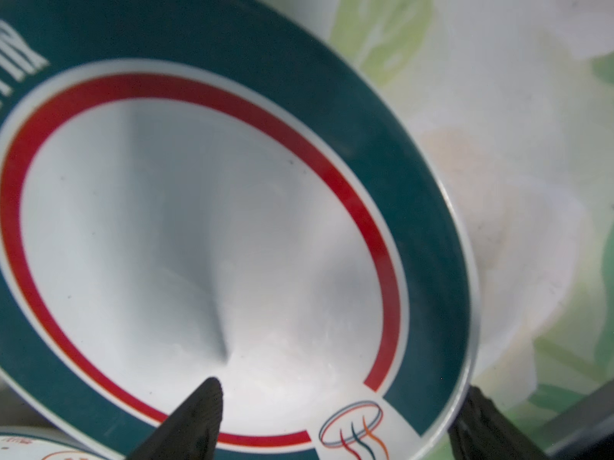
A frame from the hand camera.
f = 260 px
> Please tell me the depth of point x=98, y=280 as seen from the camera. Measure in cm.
10.5 cm.
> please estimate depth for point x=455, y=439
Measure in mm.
Approximately 77 mm.
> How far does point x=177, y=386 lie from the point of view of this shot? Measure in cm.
11.9 cm from the camera.
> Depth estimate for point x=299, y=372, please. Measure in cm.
Depth: 10.6 cm.
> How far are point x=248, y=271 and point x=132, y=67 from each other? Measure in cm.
My estimate is 6.1 cm.
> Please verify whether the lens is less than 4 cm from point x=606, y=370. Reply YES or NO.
NO
